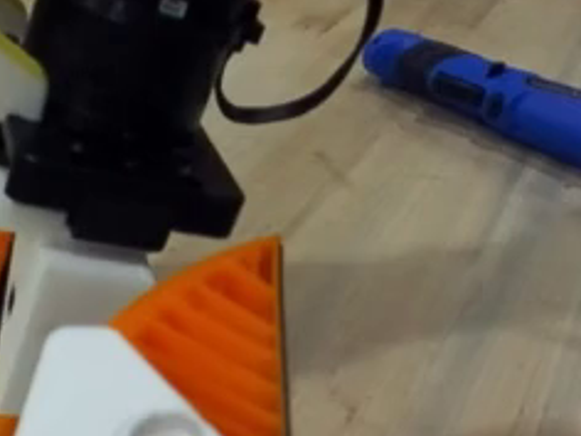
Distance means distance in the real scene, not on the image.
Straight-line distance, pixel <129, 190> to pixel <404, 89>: forty centimetres.
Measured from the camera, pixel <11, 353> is twenty-six centimetres away.
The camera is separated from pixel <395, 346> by forty-one centimetres.
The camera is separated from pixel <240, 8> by twenty-six centimetres.
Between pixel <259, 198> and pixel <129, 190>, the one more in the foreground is pixel <129, 190>.
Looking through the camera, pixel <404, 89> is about sixty-two centimetres away.
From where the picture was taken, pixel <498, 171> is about fifty-six centimetres away.
